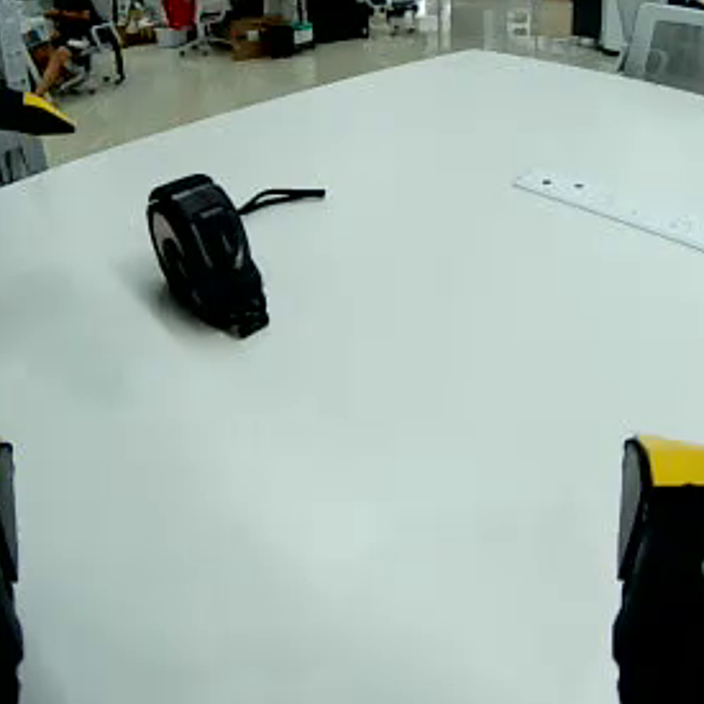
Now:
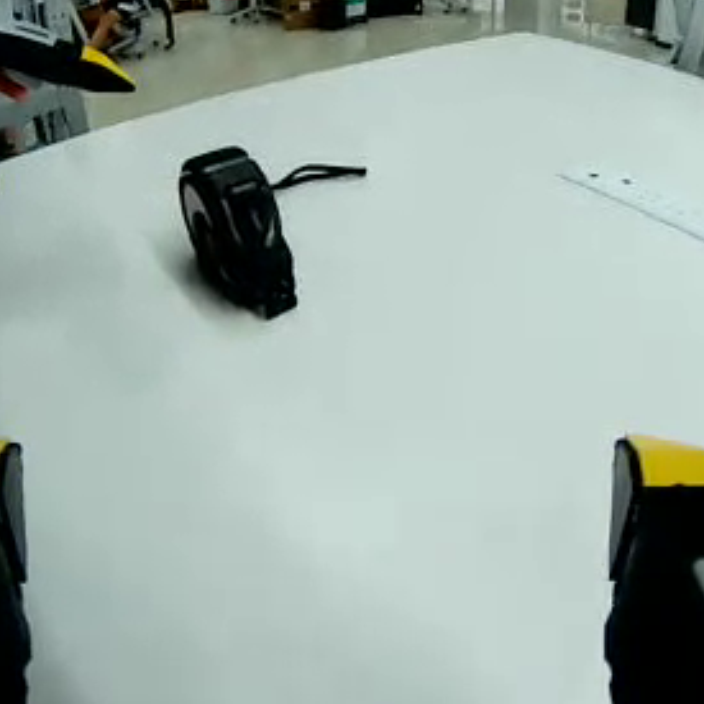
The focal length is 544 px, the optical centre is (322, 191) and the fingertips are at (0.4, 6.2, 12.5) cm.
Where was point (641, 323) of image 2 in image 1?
[606, 319]
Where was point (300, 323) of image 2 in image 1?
[273, 340]
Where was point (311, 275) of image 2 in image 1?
[279, 296]
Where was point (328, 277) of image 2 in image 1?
[297, 297]
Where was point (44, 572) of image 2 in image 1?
[34, 588]
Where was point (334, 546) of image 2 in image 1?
[322, 547]
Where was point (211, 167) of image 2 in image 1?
[179, 194]
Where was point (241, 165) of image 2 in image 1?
[208, 190]
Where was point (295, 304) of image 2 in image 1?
[267, 322]
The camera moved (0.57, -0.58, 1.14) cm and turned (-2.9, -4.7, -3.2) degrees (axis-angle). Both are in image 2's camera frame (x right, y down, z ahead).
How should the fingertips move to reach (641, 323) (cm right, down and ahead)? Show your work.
Same point in image 1: (606, 319)
Lens distortion: too large to triangulate
Depth ≈ 29.5 cm
Right of the camera ≈ 20.2 cm
Down from the camera ≈ 8.4 cm
From the fingertips = (right, down, depth) - fingertips = (20.2, 8.4, 29.5) - (0.4, 6.2, 12.5) = (19.8, 2.2, 17.0) cm
Between the fingers? no
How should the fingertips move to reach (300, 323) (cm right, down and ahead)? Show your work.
Same point in image 1: (273, 340)
Lens distortion: small
With the camera's turn undone = (273, 340) rotated by (2.9, 4.7, 3.2) degrees = (311, 309)
Parallax in y = 309 - 323 = -14 px
Pixels from centre = 309 - 191 = 118 px
Depth = (focal length × move down - pixels from centre × move ahead) / parallax = (544 × (-0.58) - 118 × 1.14) / (-14) = (-315.52 - 134.52) / (-14) = -450.04 / (-14) = 32.1 cm
Right of the camera ≈ -1.3 cm
Down from the camera ≈ 8.0 cm
From the fingertips = (right, down, depth) - fingertips = (-1.3, 8.0, 32.1) - (0.4, 6.2, 12.5) = (-1.7, 1.8, 19.6) cm
Between the fingers? no
